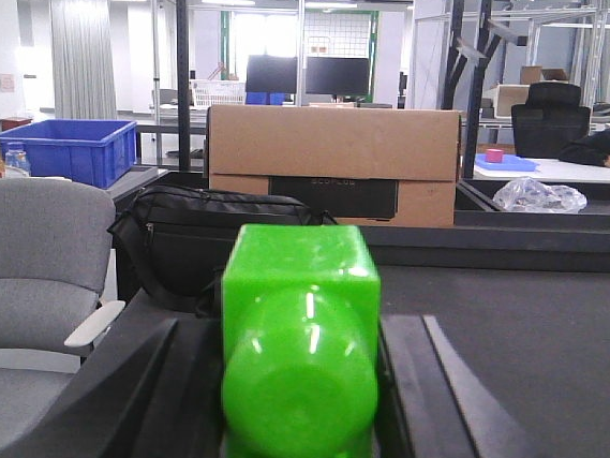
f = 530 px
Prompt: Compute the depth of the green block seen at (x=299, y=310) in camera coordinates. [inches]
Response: 3.4

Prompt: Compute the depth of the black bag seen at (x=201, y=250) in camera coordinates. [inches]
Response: 31.8

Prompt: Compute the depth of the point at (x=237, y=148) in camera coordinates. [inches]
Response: 37.3

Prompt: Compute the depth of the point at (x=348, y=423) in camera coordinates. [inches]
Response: 3.2

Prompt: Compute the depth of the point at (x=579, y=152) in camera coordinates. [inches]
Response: 97.1

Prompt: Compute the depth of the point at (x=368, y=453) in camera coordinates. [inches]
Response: 3.5

